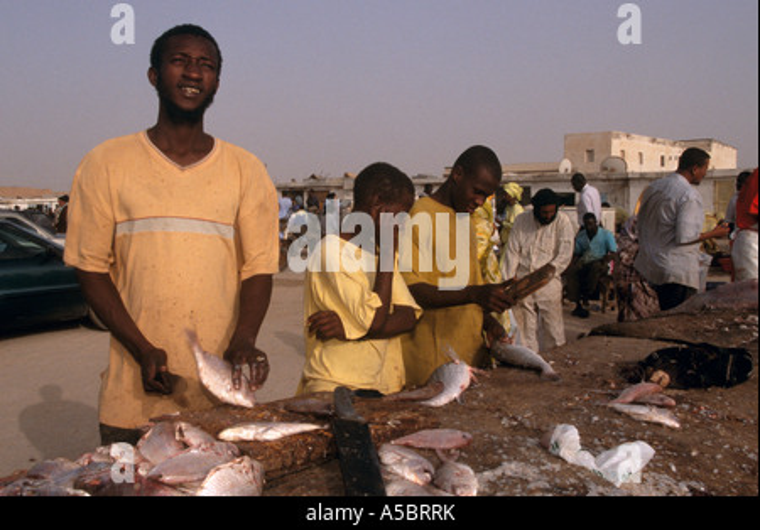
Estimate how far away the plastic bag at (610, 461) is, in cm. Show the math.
Edges: (547, 435), (651, 459)
True span ~ 31.0 cm
Span in pixels = sqrt((651 - 547)**2 + (459 - 435)**2) = 107 px
Focal length ~ 610 px
Depth = focal length * true span / span in pixels = 610 * 31.0 / 107 = 176.7 cm
